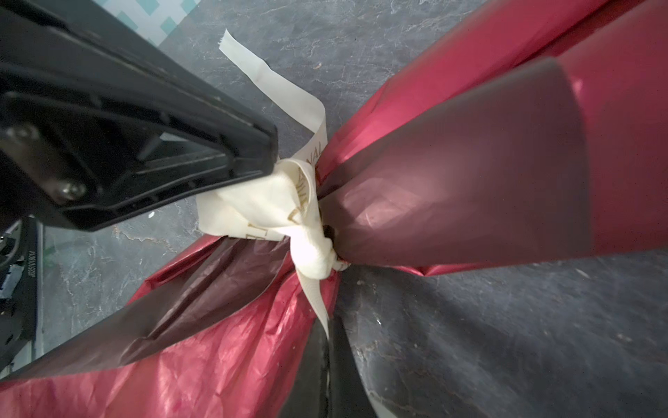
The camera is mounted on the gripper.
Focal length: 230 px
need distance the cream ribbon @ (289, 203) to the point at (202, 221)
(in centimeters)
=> 4.3 centimetres
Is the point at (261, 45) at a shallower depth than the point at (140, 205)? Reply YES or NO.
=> NO
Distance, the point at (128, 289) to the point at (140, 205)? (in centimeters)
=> 20.7 centimetres
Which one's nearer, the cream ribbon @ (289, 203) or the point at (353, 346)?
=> the cream ribbon @ (289, 203)
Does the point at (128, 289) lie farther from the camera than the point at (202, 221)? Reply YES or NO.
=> YES
